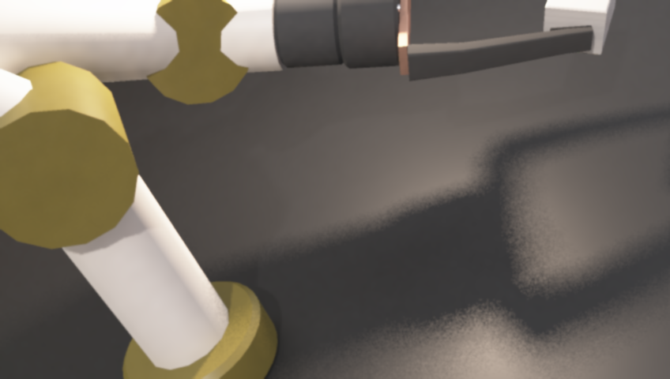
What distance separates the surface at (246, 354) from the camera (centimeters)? roughly 44.7cm
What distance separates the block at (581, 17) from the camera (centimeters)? roughly 45.1cm
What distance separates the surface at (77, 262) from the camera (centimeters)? roughly 40.6cm
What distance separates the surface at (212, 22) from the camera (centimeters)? roughly 48.0cm
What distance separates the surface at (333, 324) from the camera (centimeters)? roughly 48.1cm
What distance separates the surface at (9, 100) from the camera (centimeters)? roughly 35.5cm
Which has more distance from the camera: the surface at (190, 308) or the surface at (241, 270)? the surface at (241, 270)
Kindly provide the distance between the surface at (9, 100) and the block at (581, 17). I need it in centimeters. roughly 33.3cm
